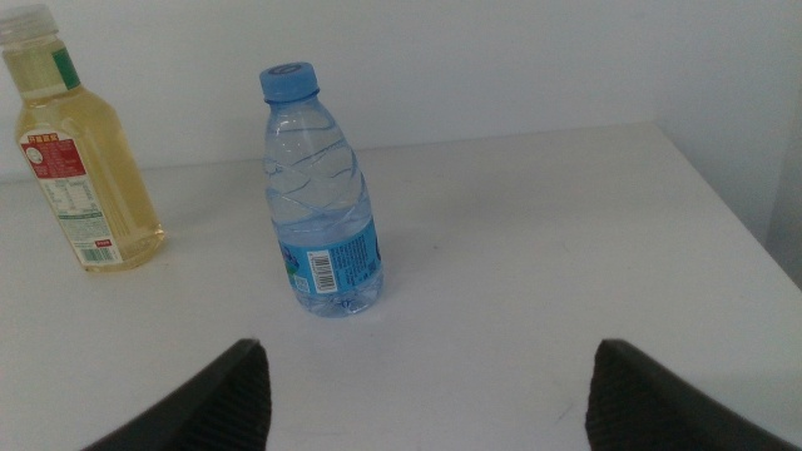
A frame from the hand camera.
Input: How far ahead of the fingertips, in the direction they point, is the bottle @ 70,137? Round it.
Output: Only counting the approach direction, the bottle @ 70,137 is forward of the fingertip plane by 31 centimeters.
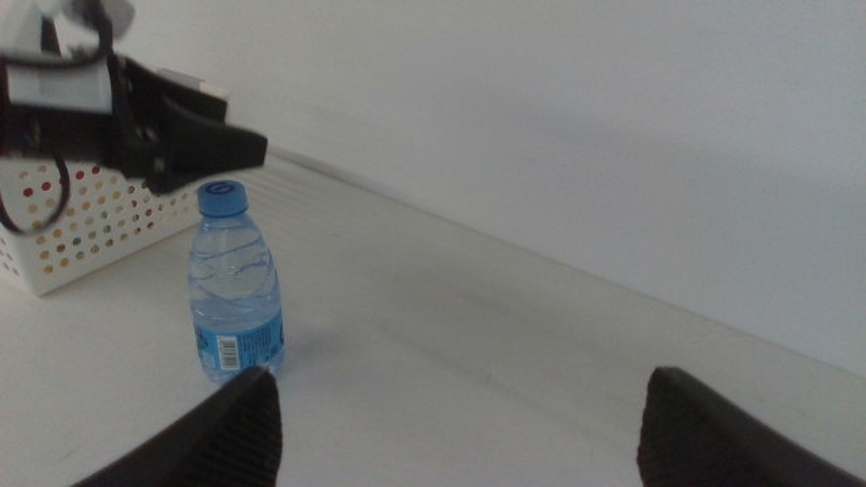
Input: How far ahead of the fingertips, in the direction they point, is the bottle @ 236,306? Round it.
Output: Only counting the approach direction, the bottle @ 236,306 is forward of the fingertip plane by 30 centimeters.
